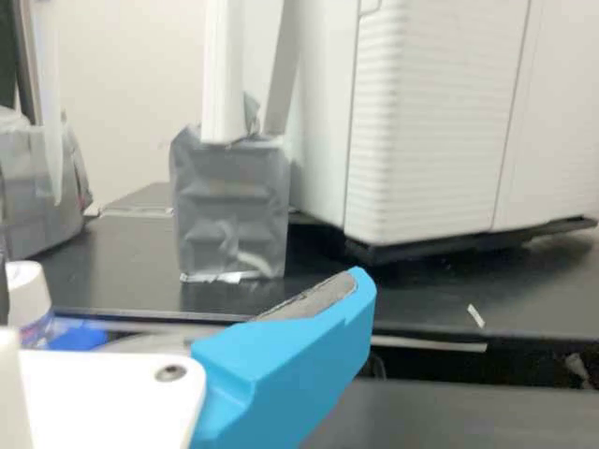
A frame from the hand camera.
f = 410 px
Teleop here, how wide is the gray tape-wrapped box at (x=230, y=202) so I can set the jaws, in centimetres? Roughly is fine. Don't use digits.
nine centimetres
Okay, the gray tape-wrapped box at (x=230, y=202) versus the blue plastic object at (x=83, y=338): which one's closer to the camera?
the blue plastic object
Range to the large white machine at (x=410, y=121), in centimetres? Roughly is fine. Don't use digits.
twenty-nine centimetres
